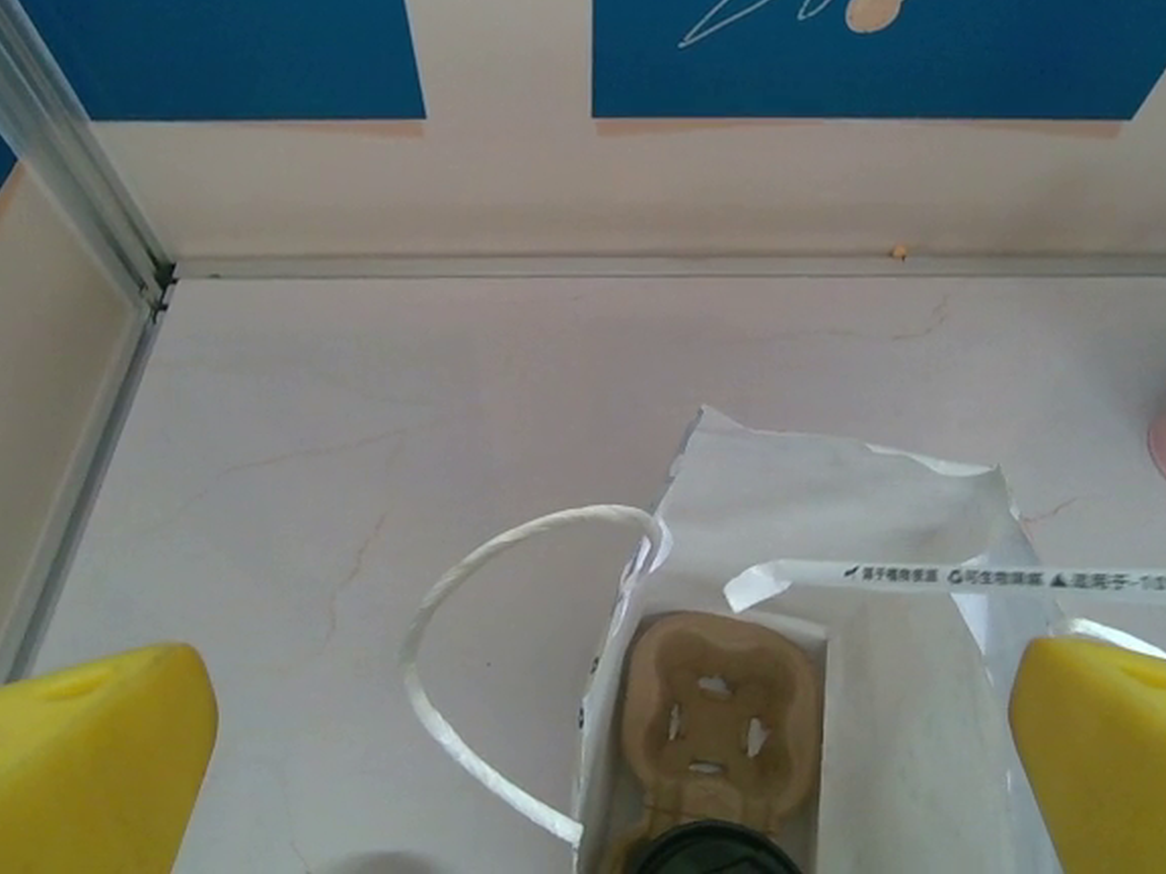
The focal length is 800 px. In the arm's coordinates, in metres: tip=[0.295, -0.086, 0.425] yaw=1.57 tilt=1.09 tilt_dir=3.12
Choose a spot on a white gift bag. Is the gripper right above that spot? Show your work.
White gift bag: pixel (927, 793)
Spot straight below the gripper: (590, 839)
Error right in the image ~ 0.138 m
Error up in the image ~ 0.030 m
Image right, in the arm's axes = (cos(yaw), sin(yaw)) = (cos(1.57), sin(1.57)) = (0.001, 1.000)
Image up, in the arm's axes = (-sin(yaw), cos(yaw)) = (-1.000, 0.001)
Move = error right * image right + error up * image up = 0.138 * (0.001, 1.000) + 0.030 * (-1.000, 0.001) = (-0.030, 0.138) m
New position = tip + move = (0.295, -0.086) + (-0.030, 0.138) = (0.265, 0.052) m
Length of the move = sqrt((-0.030)**2 + 0.138**2) = 0.141 m
Lined up (within 0.02 m)? 0.141 >= 0.02, so no
